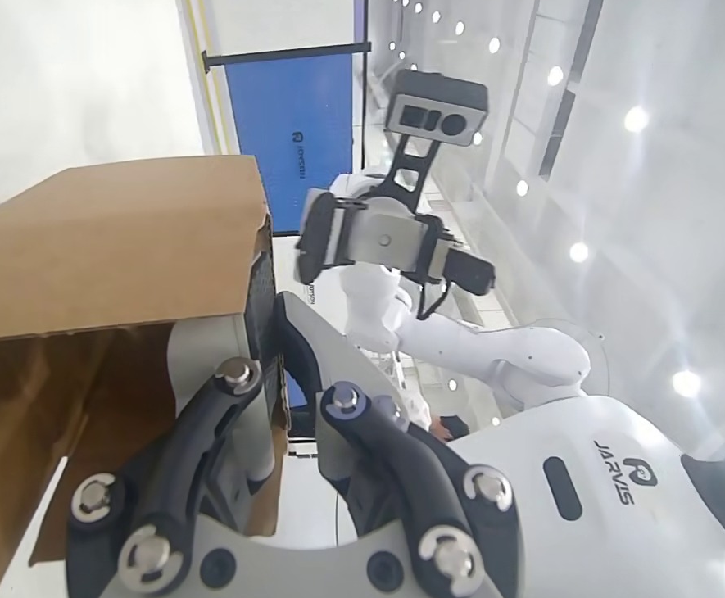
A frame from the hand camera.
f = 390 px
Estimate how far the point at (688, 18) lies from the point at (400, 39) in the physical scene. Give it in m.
Just about 4.297 m.
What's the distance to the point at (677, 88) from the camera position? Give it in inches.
Estimated at 159.3 in.
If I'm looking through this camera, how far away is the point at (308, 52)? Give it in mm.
Around 2595 mm.
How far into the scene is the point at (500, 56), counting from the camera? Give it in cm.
598.4 cm, roughly.
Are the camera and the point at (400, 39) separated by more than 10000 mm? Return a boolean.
false
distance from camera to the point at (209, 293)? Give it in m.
I'd estimate 0.082 m.
